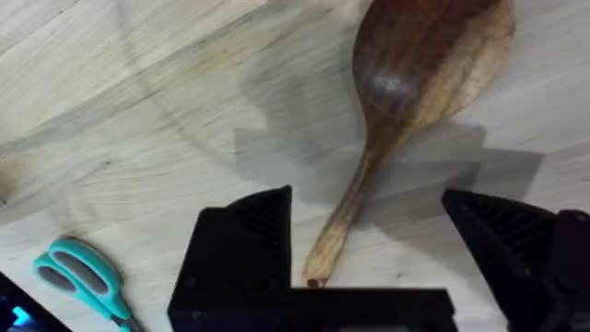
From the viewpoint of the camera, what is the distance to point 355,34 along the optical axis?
0.17 metres

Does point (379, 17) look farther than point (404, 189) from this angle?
No

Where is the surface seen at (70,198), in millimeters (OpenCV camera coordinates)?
(-179, 24, 271)

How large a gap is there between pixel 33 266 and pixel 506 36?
0.40m

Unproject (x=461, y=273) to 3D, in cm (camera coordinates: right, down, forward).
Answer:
(12.6, 7.8, 25.1)

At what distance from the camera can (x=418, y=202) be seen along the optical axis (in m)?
0.22

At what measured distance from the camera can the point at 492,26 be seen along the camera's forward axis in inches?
6.10

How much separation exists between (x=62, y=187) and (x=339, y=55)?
0.24m

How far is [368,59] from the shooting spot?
175 millimetres

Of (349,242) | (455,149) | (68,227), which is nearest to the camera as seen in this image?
(455,149)

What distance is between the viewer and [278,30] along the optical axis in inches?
7.04

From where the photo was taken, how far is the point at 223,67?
0.637ft

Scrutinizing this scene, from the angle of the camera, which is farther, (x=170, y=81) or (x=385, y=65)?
(x=170, y=81)

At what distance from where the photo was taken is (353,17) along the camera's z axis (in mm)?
170

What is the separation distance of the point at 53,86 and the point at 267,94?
0.464 feet

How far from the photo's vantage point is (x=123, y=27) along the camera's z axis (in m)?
0.19

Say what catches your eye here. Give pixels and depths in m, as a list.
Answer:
- glossy bowl (424, 46): 0.167 m
- handle (343, 219): 0.230 m

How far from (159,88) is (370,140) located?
0.13 m
